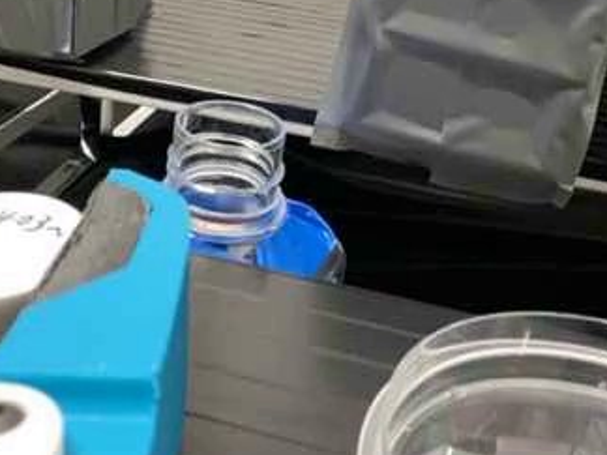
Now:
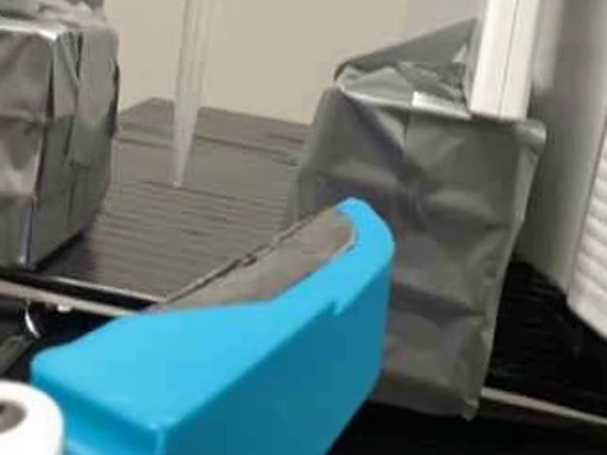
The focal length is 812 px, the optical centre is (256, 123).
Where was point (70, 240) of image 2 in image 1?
[118, 37]
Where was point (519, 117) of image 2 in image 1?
out of view
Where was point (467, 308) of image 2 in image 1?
[568, 79]
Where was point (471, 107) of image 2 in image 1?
out of view
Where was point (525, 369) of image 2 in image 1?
out of view
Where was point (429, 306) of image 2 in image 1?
[523, 80]
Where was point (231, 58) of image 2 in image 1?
out of view
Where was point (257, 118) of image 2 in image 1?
out of view
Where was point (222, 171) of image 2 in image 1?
out of view
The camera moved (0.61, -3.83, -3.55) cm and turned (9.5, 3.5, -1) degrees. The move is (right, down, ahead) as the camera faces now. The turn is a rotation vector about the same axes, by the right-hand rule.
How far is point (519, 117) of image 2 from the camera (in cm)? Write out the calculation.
Match in image 1: out of view, so can't triangulate
Estimated depth ~ 29.5 cm
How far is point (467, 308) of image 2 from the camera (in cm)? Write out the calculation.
Match in image 1: (568, 79)
Lens distortion: small
With the camera's turn undone = (568, 79) rotated by (-9.5, -3.5, 1) degrees = (513, 219)
Disparity in y = 219 - 308 = -89 px
Pixels from centre = 219 - 123 = 96 px
Depth = (focal length * move down - pixels from centre * move ahead) / disparity = (812 * (-3.83) - 96 * (-3.55)) / (-89) = (-3109.96 - (-340.8)) / (-89) = -2769.16 / (-89) = 31.1 cm
